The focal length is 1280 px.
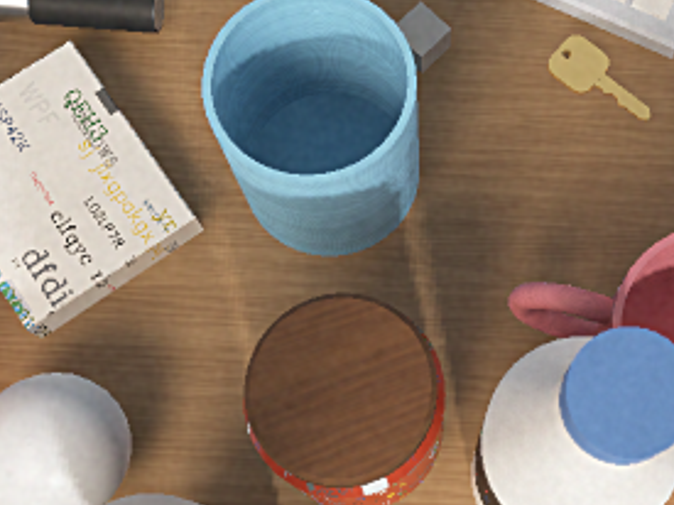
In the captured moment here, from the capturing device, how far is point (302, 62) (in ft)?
1.700

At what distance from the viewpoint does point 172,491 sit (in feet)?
1.708

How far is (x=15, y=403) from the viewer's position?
48.1 centimetres

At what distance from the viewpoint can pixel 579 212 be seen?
0.536 m

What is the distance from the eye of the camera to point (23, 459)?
1.546ft

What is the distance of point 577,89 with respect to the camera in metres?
0.547

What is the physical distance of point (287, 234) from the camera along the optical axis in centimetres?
51.8
